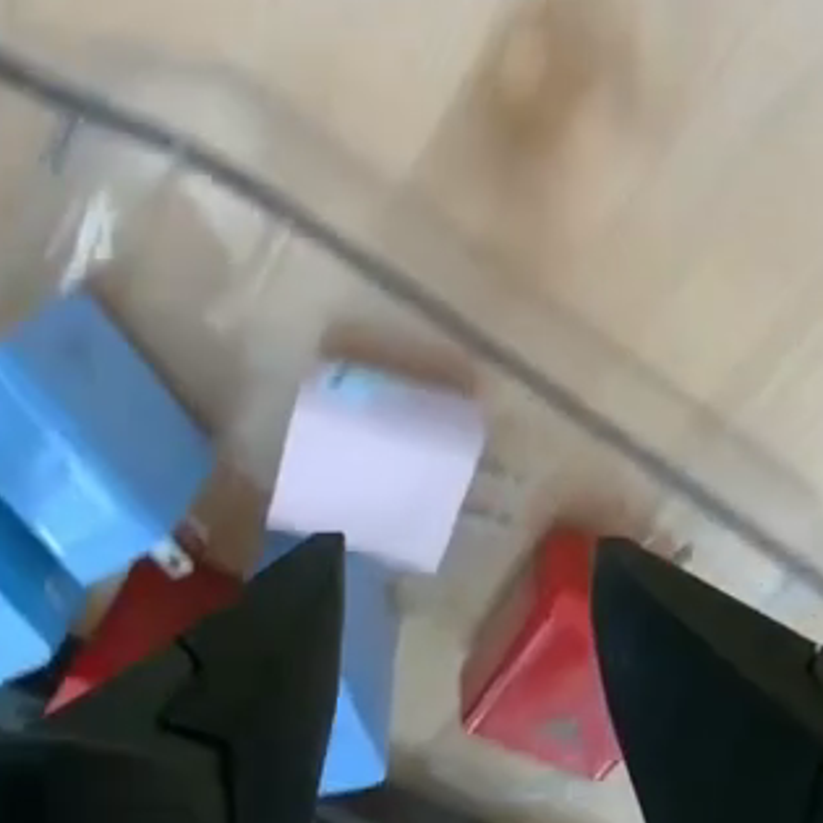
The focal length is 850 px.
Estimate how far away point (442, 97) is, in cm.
18.5
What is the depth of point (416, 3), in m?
0.18
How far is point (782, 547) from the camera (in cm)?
22.9
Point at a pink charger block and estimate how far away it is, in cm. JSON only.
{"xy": [387, 432], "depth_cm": 19.2}
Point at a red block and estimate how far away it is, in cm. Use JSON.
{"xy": [531, 693], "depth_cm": 22.2}
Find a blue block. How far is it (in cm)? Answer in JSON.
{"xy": [56, 414], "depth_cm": 17.7}
